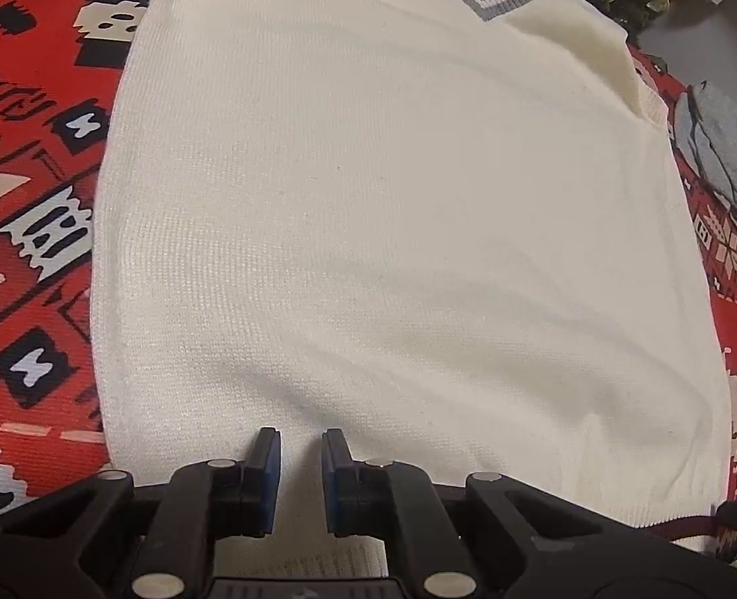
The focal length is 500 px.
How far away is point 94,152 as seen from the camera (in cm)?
17.9

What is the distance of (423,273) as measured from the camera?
215mm

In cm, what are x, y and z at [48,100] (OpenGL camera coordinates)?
(-13.9, 9.3, -17.5)

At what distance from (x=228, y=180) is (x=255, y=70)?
0.222 feet

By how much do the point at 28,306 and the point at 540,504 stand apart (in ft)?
0.57

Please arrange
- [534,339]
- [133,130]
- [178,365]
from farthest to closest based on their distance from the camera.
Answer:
[534,339] > [133,130] > [178,365]

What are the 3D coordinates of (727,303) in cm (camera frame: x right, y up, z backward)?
(34.8, 0.2, -38.4)

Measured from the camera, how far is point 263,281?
0.18 m

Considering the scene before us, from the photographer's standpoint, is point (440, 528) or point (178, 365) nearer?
point (440, 528)

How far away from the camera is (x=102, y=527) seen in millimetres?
67

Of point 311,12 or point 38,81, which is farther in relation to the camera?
point 311,12

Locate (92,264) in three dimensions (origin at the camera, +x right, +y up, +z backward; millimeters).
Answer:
(-99, 14, -159)

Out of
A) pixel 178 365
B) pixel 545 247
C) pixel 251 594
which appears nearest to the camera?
pixel 251 594

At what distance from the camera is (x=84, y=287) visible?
0.527ft

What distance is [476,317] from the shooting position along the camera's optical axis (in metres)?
0.22

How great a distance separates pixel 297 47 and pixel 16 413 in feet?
0.71

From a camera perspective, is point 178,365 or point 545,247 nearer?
point 178,365

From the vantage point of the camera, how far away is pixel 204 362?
0.538ft

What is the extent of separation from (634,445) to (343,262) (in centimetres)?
19.6

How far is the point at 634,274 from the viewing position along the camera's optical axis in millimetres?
298

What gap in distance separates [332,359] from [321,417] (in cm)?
2.2

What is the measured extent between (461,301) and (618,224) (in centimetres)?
16.7

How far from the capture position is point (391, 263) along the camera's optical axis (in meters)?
0.21
